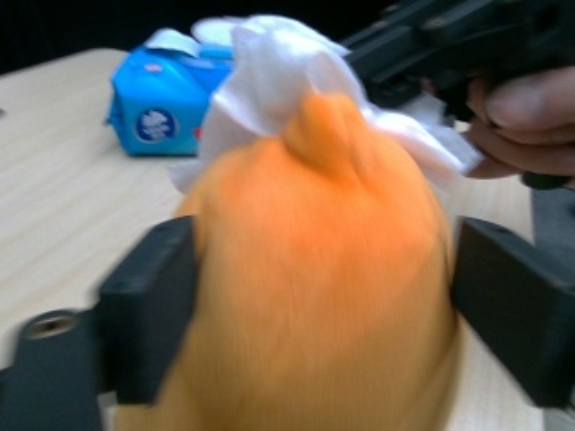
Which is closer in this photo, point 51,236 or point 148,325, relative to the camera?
point 148,325

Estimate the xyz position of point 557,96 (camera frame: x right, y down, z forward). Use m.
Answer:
(0.095, -0.042, 0.135)

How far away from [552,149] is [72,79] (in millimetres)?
519

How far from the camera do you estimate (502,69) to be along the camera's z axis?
13.2 cm

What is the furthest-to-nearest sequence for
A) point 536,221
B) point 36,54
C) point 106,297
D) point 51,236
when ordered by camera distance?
1. point 36,54
2. point 536,221
3. point 51,236
4. point 106,297

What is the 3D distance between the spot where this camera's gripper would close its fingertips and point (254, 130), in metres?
0.040

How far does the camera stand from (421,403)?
8.8 centimetres

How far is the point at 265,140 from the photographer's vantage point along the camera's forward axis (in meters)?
0.116

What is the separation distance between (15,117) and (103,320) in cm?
43.2

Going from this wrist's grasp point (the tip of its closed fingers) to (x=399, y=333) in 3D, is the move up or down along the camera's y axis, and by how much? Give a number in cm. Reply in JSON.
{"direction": "down", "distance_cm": 1.8}

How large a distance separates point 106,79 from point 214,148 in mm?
443

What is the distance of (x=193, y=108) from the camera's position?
1.038ft

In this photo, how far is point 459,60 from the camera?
123 mm

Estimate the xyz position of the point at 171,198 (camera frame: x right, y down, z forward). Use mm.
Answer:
(-88, -13, 298)

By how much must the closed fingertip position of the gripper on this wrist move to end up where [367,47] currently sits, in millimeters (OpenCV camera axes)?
(15, -61, 9)

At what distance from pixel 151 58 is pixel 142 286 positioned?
12.24 inches

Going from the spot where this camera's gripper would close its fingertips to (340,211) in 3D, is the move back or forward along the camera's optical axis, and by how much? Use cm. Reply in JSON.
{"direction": "back", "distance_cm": 2.4}

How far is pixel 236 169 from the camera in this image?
0.097 m

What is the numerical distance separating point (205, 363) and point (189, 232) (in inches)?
1.13

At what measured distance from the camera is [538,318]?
68 millimetres

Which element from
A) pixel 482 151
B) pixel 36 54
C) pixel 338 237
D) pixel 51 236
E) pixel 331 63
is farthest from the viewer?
pixel 36 54

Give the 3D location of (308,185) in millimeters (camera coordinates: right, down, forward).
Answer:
(6, -8, 106)

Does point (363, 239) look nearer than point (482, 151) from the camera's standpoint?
Yes

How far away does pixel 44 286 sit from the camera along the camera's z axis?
0.226m

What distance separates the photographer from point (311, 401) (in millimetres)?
81

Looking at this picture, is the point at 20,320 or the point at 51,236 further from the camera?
the point at 51,236
